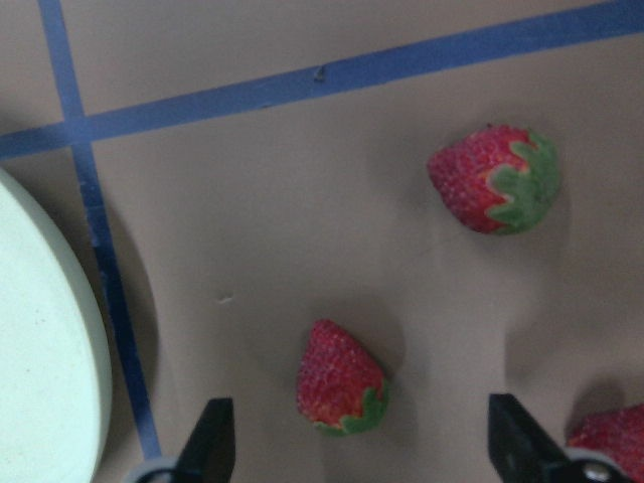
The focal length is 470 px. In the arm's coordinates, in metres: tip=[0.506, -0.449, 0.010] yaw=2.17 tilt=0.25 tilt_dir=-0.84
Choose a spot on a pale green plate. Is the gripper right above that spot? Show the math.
Pale green plate: at (54, 356)
Going straight down, the gripper lands at: (358, 411)
Offset right in the image: about -0.132 m
Offset up in the image: about 0.008 m
Image right, in the arm's axes = (cos(yaw), sin(yaw)) = (cos(2.17), sin(2.17)) = (-0.564, 0.826)
Image up, in the arm's axes = (-sin(yaw), cos(yaw)) = (-0.826, -0.564)
Move = offset right * image right + offset up * image up = -0.132 * (-0.564, 0.826) + 0.008 * (-0.826, -0.564) = (0.068, -0.114) m
Target = tip + move = (0.506, -0.449) + (0.068, -0.114) = (0.574, -0.563) m
Distance to move = sqrt(0.068^2 + (-0.114)^2) = 0.133 m
Lined up (within 0.02 m)? 0.133 >= 0.02, so no
